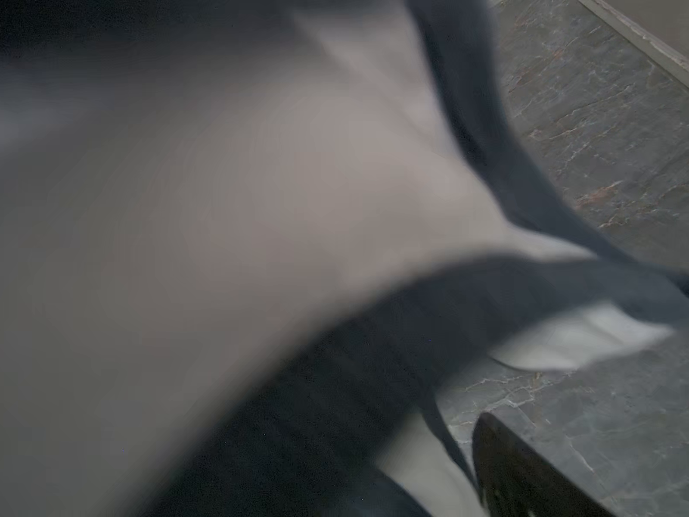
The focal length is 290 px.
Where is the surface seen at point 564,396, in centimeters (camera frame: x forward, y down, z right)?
(24.9, 10.7, 18.2)

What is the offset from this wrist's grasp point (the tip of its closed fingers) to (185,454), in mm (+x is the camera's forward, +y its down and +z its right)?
(63, 52, -83)

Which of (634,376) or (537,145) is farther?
(537,145)

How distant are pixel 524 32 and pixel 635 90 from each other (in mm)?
179

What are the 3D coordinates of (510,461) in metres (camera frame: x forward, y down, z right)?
(0.075, 0.048, 0.042)

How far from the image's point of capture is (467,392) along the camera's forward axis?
279 millimetres

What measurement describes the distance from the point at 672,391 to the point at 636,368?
0.02m

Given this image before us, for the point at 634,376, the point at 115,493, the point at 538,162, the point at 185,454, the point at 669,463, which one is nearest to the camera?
the point at 115,493

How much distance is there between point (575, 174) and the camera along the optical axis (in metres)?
0.32

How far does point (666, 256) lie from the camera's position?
0.26 m

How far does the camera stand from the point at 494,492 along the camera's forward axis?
3.29 inches

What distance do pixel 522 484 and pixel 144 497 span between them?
0.09 m

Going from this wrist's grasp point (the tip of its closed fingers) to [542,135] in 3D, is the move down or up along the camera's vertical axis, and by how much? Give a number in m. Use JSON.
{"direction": "up", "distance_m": 0.186}

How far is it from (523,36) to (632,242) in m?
0.33

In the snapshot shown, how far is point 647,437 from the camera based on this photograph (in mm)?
220

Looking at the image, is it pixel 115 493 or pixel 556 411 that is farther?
pixel 556 411

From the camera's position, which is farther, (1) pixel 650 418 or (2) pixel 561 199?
(2) pixel 561 199

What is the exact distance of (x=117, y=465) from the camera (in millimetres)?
160

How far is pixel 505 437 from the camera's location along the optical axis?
0.260 feet

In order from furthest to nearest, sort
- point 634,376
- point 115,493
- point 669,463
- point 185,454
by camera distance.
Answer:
1. point 634,376
2. point 669,463
3. point 185,454
4. point 115,493

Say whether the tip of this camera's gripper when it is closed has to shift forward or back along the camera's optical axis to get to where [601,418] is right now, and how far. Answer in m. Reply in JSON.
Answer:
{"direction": "forward", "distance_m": 0.140}

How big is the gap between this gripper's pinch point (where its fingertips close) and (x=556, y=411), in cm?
24.5

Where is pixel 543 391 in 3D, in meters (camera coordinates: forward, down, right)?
(0.256, 0.107, 0.170)

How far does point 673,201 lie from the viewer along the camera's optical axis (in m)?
0.27

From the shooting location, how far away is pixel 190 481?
0.497 feet

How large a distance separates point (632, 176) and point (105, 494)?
0.42 meters
